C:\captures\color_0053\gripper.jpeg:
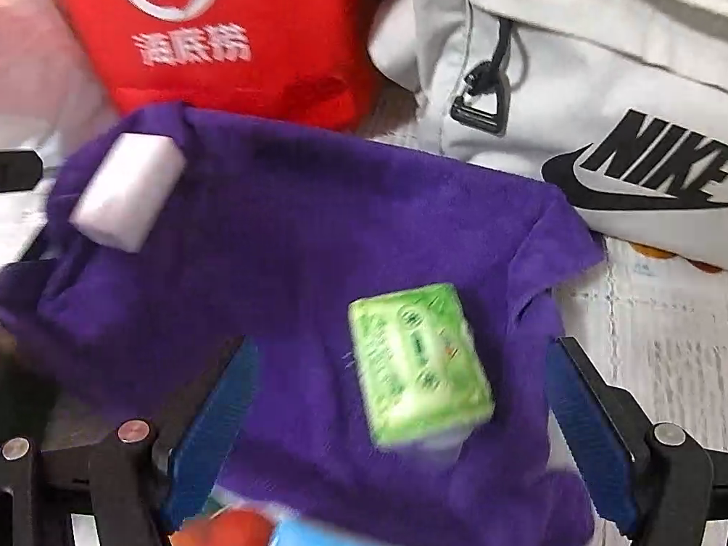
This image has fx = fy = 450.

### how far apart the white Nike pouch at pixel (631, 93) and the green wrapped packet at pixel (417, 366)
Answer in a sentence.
My estimate is 171 millimeters.

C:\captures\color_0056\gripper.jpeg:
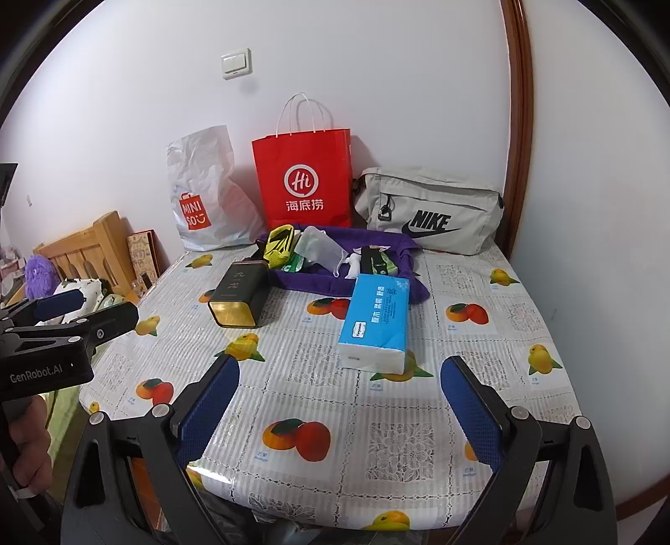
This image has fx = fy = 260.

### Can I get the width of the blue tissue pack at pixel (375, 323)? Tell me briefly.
About 86 millimeters.

